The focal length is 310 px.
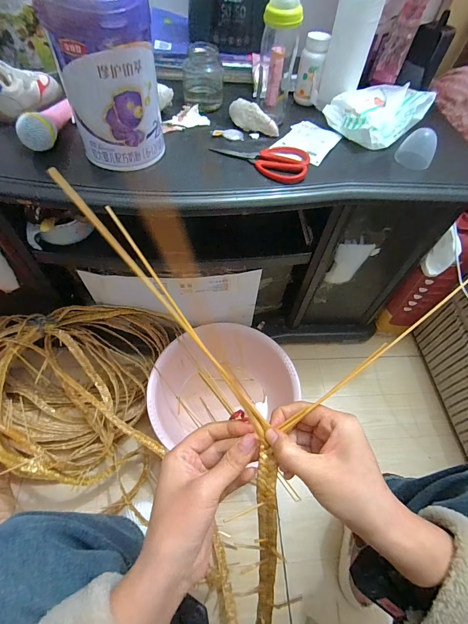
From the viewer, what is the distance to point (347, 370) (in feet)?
3.021

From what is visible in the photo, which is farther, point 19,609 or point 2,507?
point 2,507

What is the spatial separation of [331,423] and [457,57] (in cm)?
100.4

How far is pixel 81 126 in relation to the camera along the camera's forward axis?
44.1 cm

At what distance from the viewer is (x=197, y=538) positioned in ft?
0.813

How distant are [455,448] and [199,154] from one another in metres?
0.942

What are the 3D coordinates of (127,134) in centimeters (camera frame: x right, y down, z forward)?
(-15.1, -25.0, 43.8)

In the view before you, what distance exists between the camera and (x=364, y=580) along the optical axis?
0.287 metres

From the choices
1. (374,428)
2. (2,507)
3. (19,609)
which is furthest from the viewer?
(374,428)

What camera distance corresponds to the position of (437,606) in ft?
0.769

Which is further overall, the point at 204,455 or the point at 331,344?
the point at 331,344

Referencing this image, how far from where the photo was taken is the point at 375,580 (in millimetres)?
283

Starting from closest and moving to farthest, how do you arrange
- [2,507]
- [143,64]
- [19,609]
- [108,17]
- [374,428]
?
[19,609] → [108,17] → [143,64] → [2,507] → [374,428]

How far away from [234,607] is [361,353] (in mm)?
684

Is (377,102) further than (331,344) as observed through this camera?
No

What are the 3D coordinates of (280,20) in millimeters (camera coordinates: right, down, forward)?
(71, -443, 472)

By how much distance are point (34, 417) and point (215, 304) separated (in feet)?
1.752

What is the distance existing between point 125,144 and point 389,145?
17.71 inches

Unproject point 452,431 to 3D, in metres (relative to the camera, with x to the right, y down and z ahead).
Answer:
(0.587, 0.321, 0.833)

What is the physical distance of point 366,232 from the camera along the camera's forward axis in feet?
2.078

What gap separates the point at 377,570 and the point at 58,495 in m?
0.706

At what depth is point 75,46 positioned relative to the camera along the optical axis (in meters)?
0.358

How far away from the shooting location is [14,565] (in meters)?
0.279
